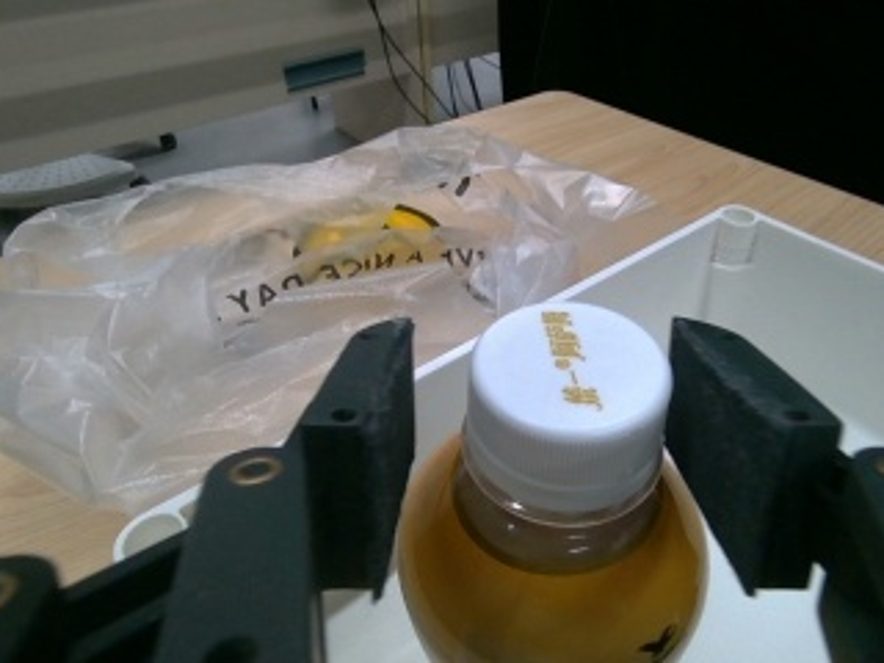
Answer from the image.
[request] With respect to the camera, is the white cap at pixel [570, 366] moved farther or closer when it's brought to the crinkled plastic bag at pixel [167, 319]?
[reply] farther
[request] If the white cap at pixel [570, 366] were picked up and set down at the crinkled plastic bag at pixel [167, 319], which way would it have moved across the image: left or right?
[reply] left
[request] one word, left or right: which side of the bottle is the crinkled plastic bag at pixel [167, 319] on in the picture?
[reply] left
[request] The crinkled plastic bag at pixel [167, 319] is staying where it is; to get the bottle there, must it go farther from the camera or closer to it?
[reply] farther
